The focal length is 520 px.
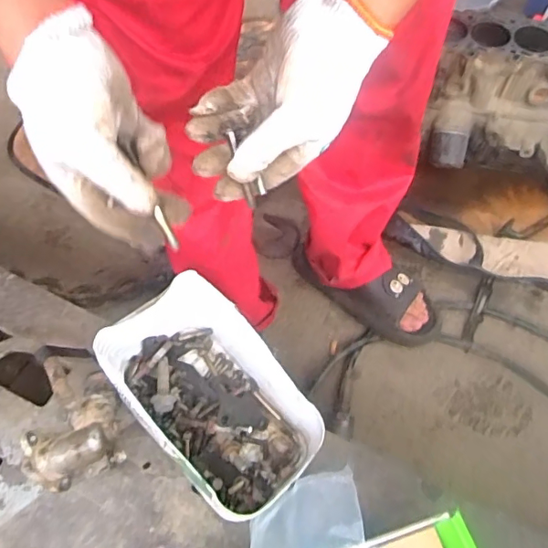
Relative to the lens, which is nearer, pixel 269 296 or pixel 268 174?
pixel 268 174

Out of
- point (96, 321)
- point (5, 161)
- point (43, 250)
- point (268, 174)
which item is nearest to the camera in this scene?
point (268, 174)

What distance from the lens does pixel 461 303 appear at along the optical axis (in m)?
0.888

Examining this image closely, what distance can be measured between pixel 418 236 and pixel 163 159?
23.89 inches

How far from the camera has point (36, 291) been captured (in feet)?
1.963

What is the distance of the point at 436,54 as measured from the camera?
1.810ft

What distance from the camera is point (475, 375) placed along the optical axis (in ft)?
2.696

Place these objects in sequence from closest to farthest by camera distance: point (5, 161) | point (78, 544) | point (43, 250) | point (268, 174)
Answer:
point (268, 174) → point (78, 544) → point (43, 250) → point (5, 161)

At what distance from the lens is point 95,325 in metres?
0.573

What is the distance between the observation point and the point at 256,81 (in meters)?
0.408

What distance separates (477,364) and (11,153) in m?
0.992

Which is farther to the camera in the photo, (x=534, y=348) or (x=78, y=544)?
(x=534, y=348)

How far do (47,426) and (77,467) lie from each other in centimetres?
8.4

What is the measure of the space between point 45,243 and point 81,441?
0.597m

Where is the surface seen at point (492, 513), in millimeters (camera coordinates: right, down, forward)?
(220, 241, 524)

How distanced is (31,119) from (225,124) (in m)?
0.134

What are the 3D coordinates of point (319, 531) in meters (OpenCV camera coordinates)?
(0.038, 0.217, 0.439)

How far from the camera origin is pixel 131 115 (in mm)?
398

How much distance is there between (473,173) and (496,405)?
485mm

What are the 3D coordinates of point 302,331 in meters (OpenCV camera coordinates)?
(0.048, 0.096, 0.874)

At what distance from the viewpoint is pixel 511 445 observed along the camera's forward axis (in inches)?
29.67

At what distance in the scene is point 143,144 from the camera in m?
0.374

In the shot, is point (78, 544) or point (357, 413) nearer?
point (78, 544)
